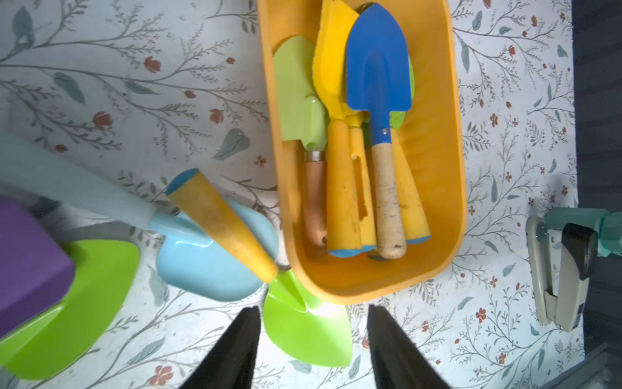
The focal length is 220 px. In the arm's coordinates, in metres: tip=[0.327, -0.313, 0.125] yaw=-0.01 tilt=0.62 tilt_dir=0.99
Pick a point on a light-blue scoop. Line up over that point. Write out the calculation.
Light-blue scoop: pixel (208, 256)
Spot straight below the gripper: (271, 263)
Gap right in the image ≈ -0.048 m
Gap up in the image ≈ 0.007 m
Image right, in the arm's axes = (cos(yaw), sin(yaw)) = (cos(-0.01), sin(-0.01)) = (1.000, -0.010)
Image up, in the arm's axes = (-sin(yaw), cos(yaw)) = (0.010, 1.000)
Move = gap right × image right + gap up × image up = -0.048 × (1.000, -0.010) + 0.007 × (0.010, 1.000) = (-0.048, 0.007) m
New position = tip + move = (0.327, -0.313) + (-0.048, 0.007) = (0.279, -0.306) m
Length of the move = √((-0.048)² + 0.007²) = 0.049 m
Lined up before moving (within 0.02 m)? 0.049 ≥ 0.02, so no
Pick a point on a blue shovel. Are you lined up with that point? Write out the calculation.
Blue shovel: pixel (376, 61)
Spot straight below the gripper: (271, 263)
Gap right in the image ≈ 0.088 m
Gap up in the image ≈ 0.163 m
Image right, in the arm's axes = (cos(yaw), sin(yaw)) = (cos(-0.01), sin(-0.01)) = (1.000, -0.010)
Image up, in the arm's axes = (-sin(yaw), cos(yaw)) = (0.010, 1.000)
Move = gap right × image right + gap up × image up = 0.088 × (1.000, -0.010) + 0.163 × (0.010, 1.000) = (0.090, 0.162) m
New position = tip + move = (0.327, -0.313) + (0.090, 0.162) = (0.417, -0.151) m
Length of the move = √(0.090² + 0.162²) = 0.185 m
Lined up (within 0.02 m)? 0.185 ≥ 0.02, so no
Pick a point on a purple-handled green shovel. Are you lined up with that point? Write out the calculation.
Purple-handled green shovel: pixel (77, 303)
Spot straight below the gripper: (271, 263)
Gap right in the image ≈ -0.131 m
Gap up in the image ≈ -0.017 m
Image right, in the arm's axes = (cos(yaw), sin(yaw)) = (cos(-0.01), sin(-0.01)) = (1.000, -0.010)
Image up, in the arm's axes = (-sin(yaw), cos(yaw)) = (0.010, 1.000)
Move = gap right × image right + gap up × image up = -0.131 × (1.000, -0.010) + (-0.017) × (0.010, 1.000) = (-0.131, -0.016) m
New position = tip + move = (0.327, -0.313) + (-0.131, -0.016) = (0.196, -0.329) m
Length of the move = √((-0.131)² + (-0.016)²) = 0.132 m
Lined up (within 0.02 m)? 0.132 ≥ 0.02, so no
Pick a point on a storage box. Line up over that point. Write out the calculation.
Storage box: pixel (434, 151)
Spot straight below the gripper: (271, 263)
Gap right in the image ≈ 0.148 m
Gap up in the image ≈ 0.090 m
Image right, in the arm's axes = (cos(yaw), sin(yaw)) = (cos(-0.01), sin(-0.01)) = (1.000, -0.010)
Image up, in the arm's axes = (-sin(yaw), cos(yaw)) = (0.010, 1.000)
Move = gap right × image right + gap up × image up = 0.148 × (1.000, -0.010) + 0.090 × (0.010, 1.000) = (0.149, 0.089) m
New position = tip + move = (0.327, -0.313) + (0.149, 0.089) = (0.476, -0.224) m
Length of the move = √(0.149² + 0.089²) = 0.174 m
Lined up before moving (within 0.02 m)? 0.174 ≥ 0.02, so no
